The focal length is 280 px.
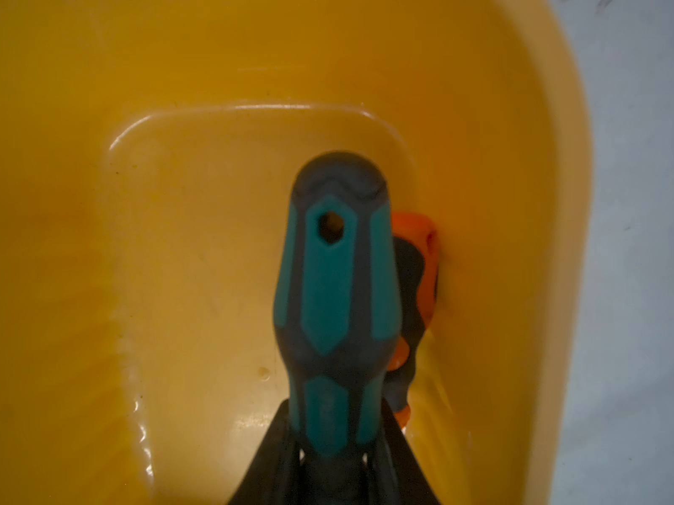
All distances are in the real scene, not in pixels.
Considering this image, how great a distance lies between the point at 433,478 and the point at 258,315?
9.7 centimetres

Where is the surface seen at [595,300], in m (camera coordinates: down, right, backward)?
(0.018, 0.104, -0.114)

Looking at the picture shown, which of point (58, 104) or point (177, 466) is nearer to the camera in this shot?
point (58, 104)

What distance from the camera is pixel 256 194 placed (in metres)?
0.112

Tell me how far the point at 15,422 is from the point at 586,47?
227 mm

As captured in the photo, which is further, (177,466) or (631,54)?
(177,466)

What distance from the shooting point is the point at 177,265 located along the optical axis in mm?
121

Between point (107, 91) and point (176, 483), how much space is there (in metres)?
0.169

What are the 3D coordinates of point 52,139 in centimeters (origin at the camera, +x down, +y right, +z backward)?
(-3.5, -9.4, -9.2)

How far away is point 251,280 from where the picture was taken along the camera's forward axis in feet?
0.392

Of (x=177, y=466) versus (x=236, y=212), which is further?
(x=177, y=466)

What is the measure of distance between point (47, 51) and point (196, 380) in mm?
122

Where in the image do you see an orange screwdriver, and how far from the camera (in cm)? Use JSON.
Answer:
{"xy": [422, 270], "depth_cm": 9.2}

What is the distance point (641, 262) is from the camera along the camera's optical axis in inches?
4.34

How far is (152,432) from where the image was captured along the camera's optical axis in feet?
0.459

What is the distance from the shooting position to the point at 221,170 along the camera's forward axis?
11.2cm

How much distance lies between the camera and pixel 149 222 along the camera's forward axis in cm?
11.8

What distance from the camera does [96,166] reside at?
110mm
